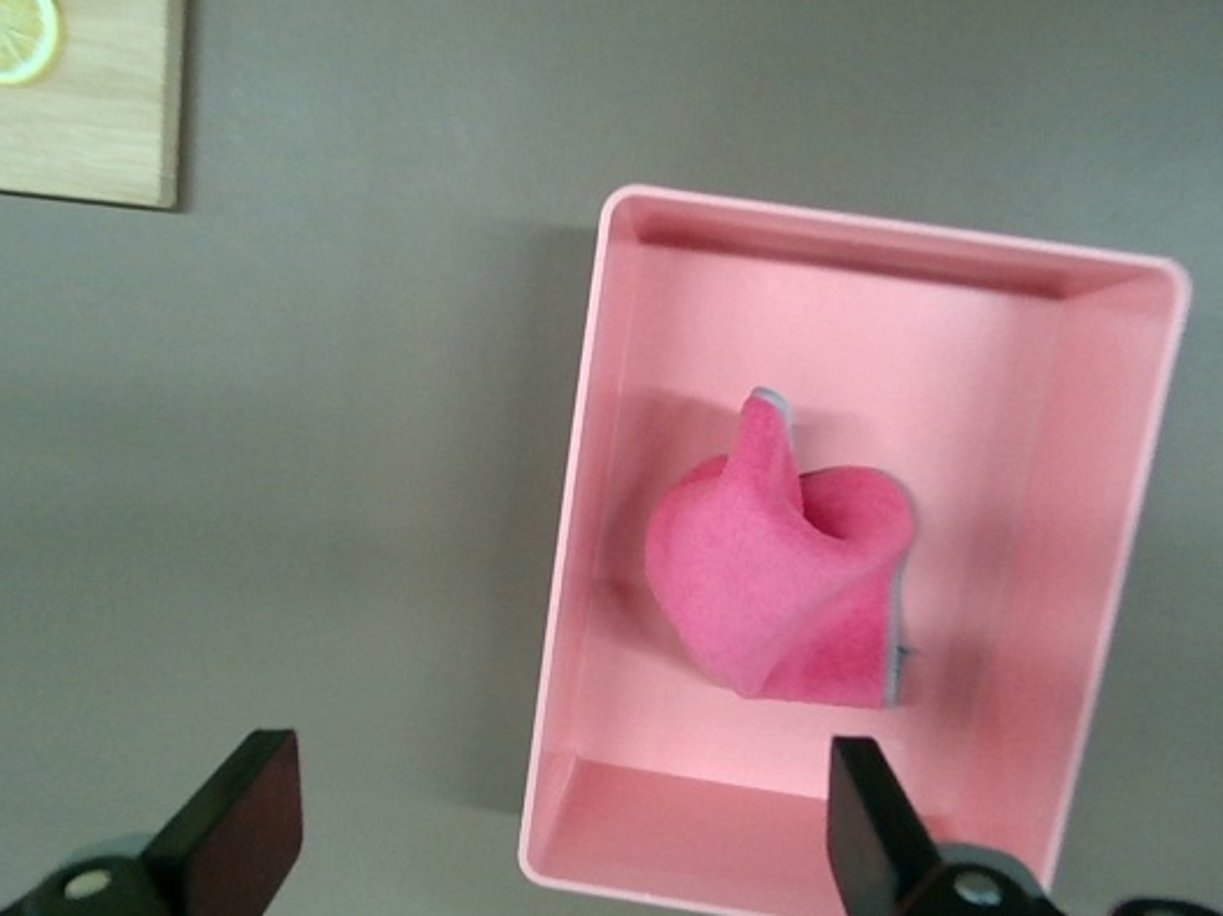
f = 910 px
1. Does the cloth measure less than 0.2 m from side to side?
Yes.
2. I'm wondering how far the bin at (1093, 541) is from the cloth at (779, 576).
Approx. 0.144 m.
